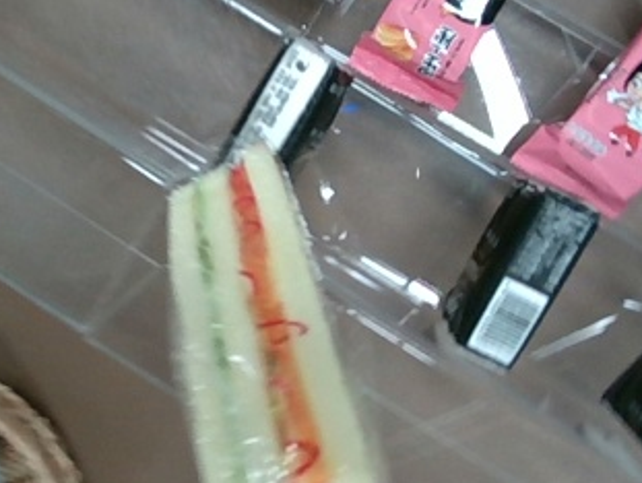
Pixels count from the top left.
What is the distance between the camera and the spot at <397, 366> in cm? 48.8 cm
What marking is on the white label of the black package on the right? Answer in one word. Barcode
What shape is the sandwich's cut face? A long wedge
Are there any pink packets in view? Yes, there are pink packets in view.
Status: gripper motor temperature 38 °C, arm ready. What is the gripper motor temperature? The gripper motor temperature is 38 °C.
